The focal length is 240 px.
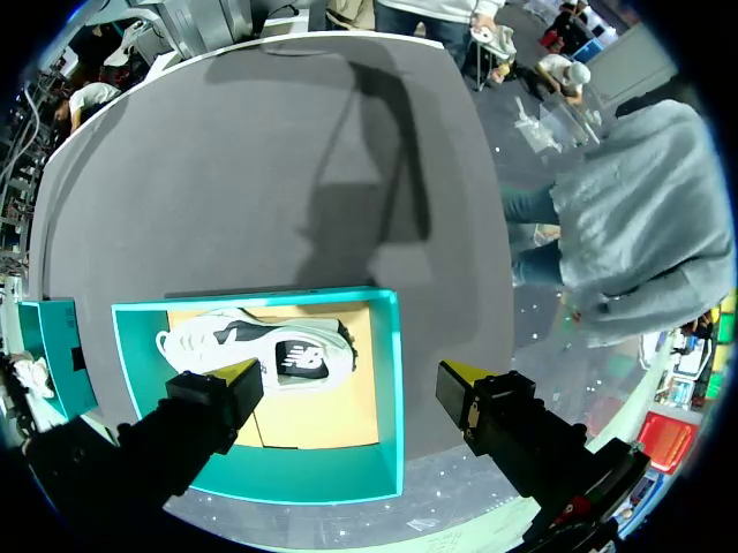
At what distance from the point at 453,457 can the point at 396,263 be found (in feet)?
5.288

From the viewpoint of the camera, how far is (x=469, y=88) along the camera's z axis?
127.6 cm

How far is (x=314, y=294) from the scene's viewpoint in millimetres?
238

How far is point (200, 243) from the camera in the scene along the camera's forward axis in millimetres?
343

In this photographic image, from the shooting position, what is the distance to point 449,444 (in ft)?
1.276

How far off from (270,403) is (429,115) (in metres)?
0.607

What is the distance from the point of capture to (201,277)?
0.343 meters

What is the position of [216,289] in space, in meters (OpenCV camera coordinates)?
(-0.234, 0.022, 0.346)

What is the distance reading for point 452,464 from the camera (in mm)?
1214

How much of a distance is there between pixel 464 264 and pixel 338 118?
34.6 centimetres

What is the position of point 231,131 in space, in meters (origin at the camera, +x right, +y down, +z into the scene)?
(-0.243, -0.269, 0.351)

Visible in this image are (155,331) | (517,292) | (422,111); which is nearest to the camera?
(155,331)

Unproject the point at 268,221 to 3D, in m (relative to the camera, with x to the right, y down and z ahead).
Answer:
(-0.146, -0.085, 0.359)

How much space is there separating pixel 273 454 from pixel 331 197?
0.454 meters

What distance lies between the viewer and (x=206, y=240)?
34.5 centimetres

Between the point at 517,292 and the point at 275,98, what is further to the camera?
the point at 517,292

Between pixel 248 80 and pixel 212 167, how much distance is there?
0.749 ft

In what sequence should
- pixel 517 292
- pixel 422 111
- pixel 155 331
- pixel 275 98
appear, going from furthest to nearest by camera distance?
pixel 517 292
pixel 422 111
pixel 275 98
pixel 155 331

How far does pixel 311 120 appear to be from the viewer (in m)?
0.370

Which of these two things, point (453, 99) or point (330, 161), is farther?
point (453, 99)

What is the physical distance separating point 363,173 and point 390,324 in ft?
0.840

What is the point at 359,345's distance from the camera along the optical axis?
0.369 metres
